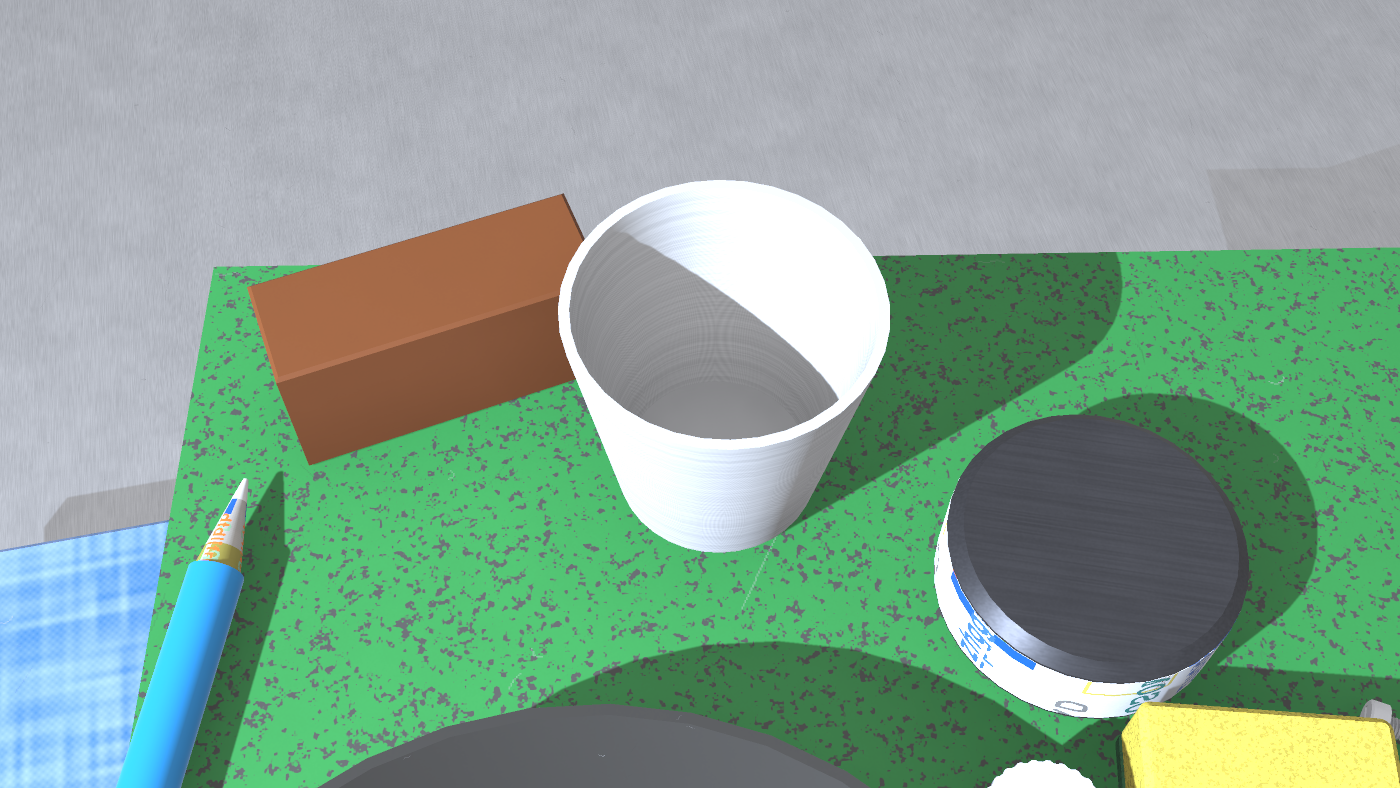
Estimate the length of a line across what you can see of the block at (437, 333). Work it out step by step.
Actual size ≈ 5.9 cm
Edges: (408, 239), (462, 415)
Size in pixels = √((462 − 408)² + (415 − 239)²) = 184 px
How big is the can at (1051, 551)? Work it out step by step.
Actual size ≈ 8.3 cm
Edges: (947, 510), (1233, 624)
Size in pixels = √((1233 − 947)² + (624 − 510)²) = 308 px
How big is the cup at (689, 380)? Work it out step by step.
Actual size ≈ 10.1 cm
Edges: (627, 500), (788, 192)
Size in pixels = √((788 − 627)² + (500 − 192)²) = 348 px
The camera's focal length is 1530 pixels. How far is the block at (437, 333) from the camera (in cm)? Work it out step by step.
Distance from the camera = focal length × actual size ÷ size in pixels = 1530 × 5.9 ÷ 184 = 49.1 cm
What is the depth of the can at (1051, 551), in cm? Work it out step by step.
Distance from the camera = focal length × actual size ÷ size in pixels = 1530 × 8.3 ÷ 308 = 41.2 cm
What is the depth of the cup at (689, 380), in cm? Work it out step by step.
Distance from the camera = focal length × actual size ÷ size in pixels = 1530 × 10.1 ÷ 348 = 44.4 cm
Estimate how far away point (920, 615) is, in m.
0.45
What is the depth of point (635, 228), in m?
0.43
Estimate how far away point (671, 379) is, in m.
0.49
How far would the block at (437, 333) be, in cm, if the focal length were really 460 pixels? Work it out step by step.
Distance from the camera = focal length × actual size ÷ size in pixels = 460 × 5.9 ÷ 184 = 14.8 cm
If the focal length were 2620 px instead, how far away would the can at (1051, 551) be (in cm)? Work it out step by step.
Distance from the camera = focal length × actual size ÷ size in pixels = 2620 × 8.3 ÷ 308 = 70.6 cm
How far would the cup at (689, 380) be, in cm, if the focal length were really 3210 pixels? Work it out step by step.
Distance from the camera = focal length × actual size ÷ size in pixels = 3210 × 10.1 ÷ 348 = 93.2 cm
